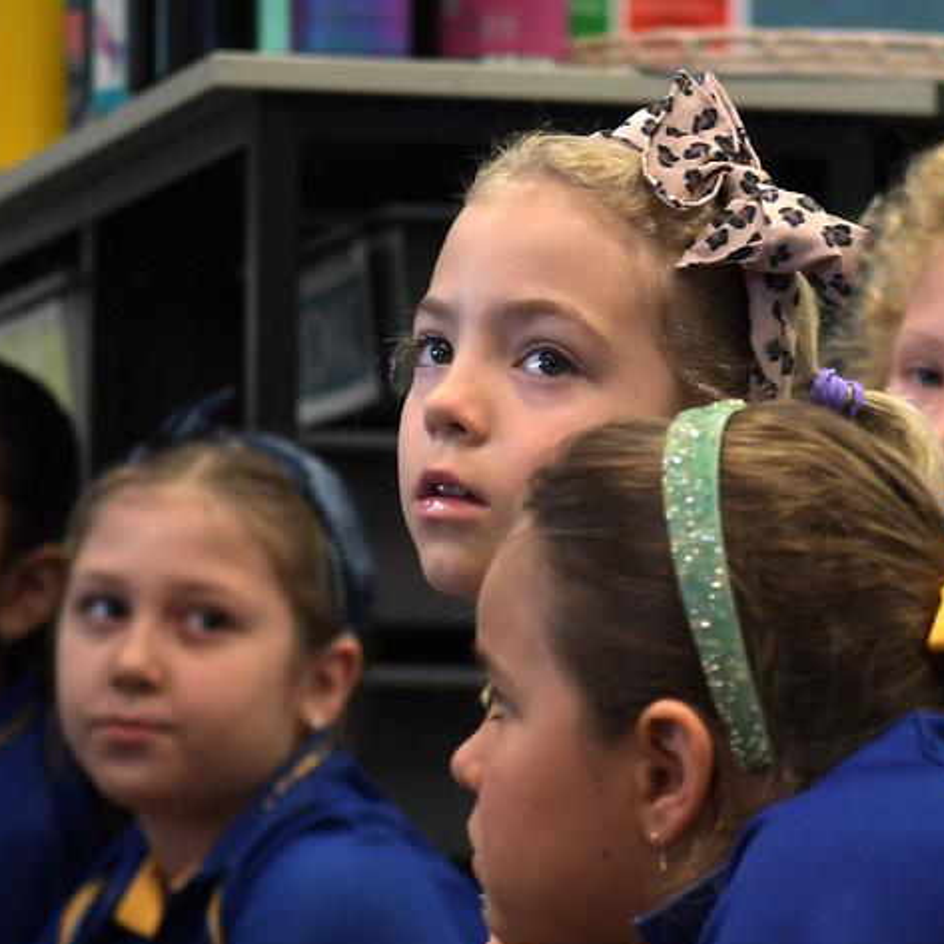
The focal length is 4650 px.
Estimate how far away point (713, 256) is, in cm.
199.2
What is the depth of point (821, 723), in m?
1.716
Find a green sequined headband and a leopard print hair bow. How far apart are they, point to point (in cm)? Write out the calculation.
Green sequined headband: pixel (711, 575), depth ≈ 170.8 cm
Leopard print hair bow: pixel (747, 218), depth ≈ 199.7 cm
Gap across the image ≈ 16.4 cm
Depth gap = 199.7 - 170.8 = 28.9 cm
Total distance = sqrt(gap across the image^2 + depth gap^2) = sqrt(16.4^2 + 28.9^2) = 33.2 cm
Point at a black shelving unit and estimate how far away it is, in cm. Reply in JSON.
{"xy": [300, 180], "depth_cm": 258.1}
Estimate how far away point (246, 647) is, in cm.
252.0
